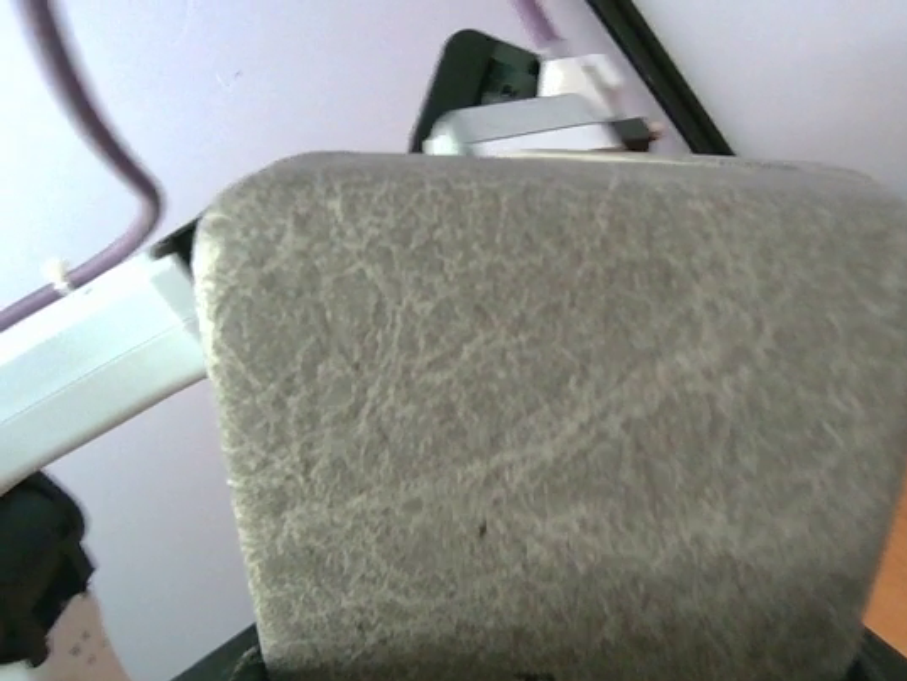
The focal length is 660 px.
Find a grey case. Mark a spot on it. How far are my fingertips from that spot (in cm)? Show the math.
Where the fingertips would meet: pixel (550, 627), depth ≈ 9.6 cm
Grey case: pixel (571, 414), depth ≈ 5.9 cm
Ahead = object depth − fingertip depth = 5.9 − 9.6 = -3.7 cm
Right of the fingertips ≈ 0.1 cm
Down from the fingertips ≈ -3.1 cm
Distance = √(ahead² + right² + down²) = √((-3.7)² + 0.1² + (-3.1)²) = 4.8 cm
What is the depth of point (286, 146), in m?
0.635
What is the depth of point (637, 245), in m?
0.054
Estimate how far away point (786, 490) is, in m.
0.062
